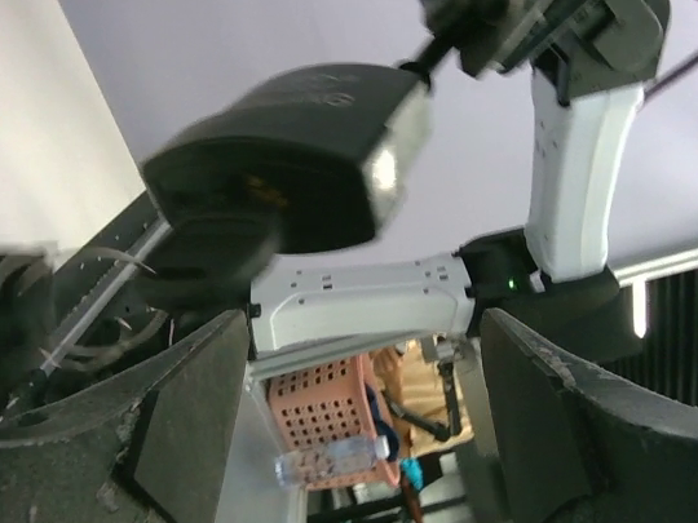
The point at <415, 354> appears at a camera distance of 149.4 centimeters.
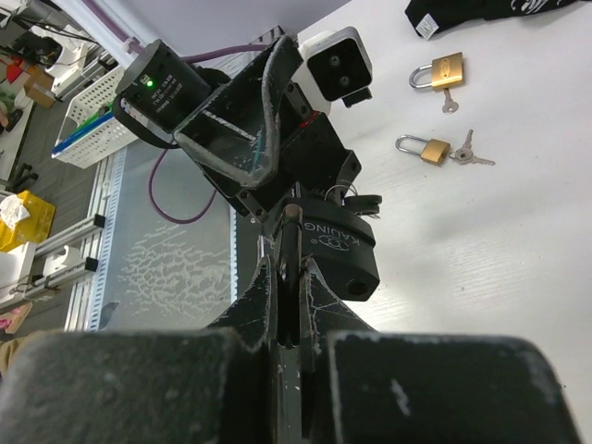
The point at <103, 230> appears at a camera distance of 82.3 centimeters.
